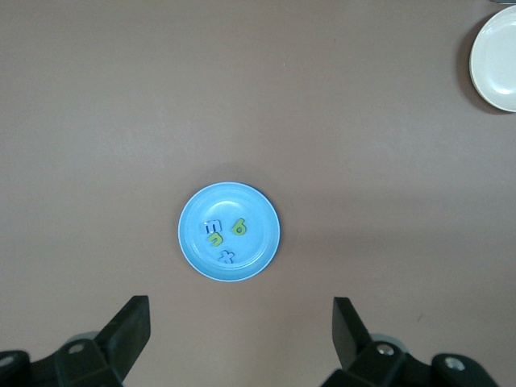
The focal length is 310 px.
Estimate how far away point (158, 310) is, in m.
0.65
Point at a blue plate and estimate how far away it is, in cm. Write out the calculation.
Pixel: (228, 231)
Endpoints: (178, 231), (279, 231)
Apparent size = 279 - 178 = 101 px
True size ≈ 19.8 cm
Distance from the camera = focal length · true size / apparent size = 310 · 19.8 / 101 = 60.8 cm
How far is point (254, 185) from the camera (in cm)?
63.1
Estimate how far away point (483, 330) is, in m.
0.67
